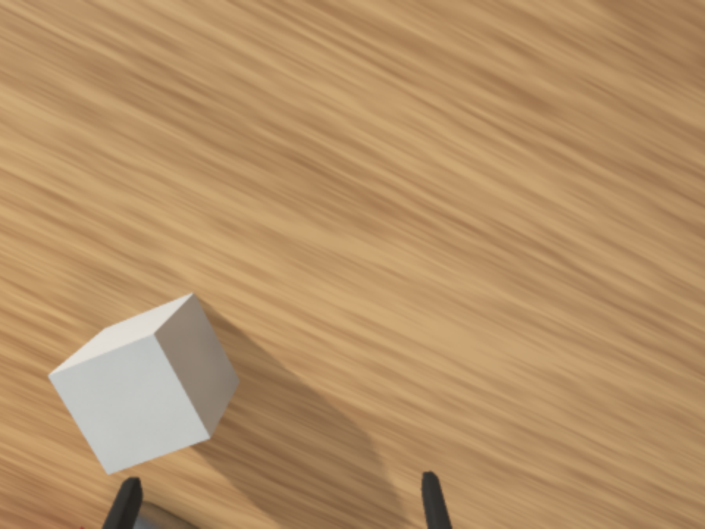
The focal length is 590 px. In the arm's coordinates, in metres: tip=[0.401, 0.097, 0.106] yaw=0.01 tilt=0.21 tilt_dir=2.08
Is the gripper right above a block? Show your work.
Block: pixel (149, 384)
Where the gripper would land: (318, 353)
Gap right in the picture ≈ -0.042 m
Gap up in the picture ≈ 0.005 m (as if seen from straight overhead; perspective puts the point's pixel below the landing spot)
Picture right, in the arm's axes = (cos(yaw), sin(yaw)) = (cos(0.01), sin(0.01)) = (1.000, 0.010)
Picture up, in the arm's axes = (-sin(yaw), cos(yaw)) = (-0.010, 1.000)
Move = gap right × picture right + gap up × picture up = -0.042 × (1.000, 0.010) + 0.005 × (-0.010, 1.000) = (-0.042, 0.005) m
New position = tip + move = (0.401, 0.097) + (-0.042, 0.005) = (0.359, 0.102) m
Distance to move = √((-0.042)² + 0.005²) = 0.042 m
Lined up (within 0.02 m)? 0.042 ≥ 0.02, so no
